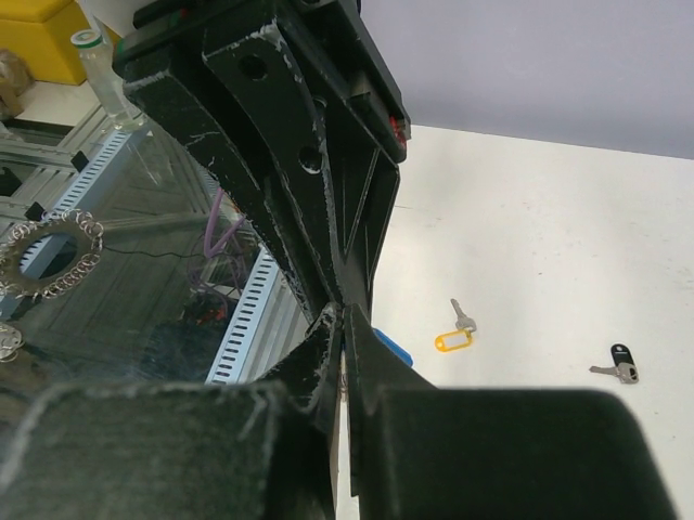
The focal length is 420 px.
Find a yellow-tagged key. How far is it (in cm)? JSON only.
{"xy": [457, 340], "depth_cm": 53.4}
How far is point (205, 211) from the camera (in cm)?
67.8
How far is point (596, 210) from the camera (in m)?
0.65
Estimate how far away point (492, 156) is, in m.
0.73
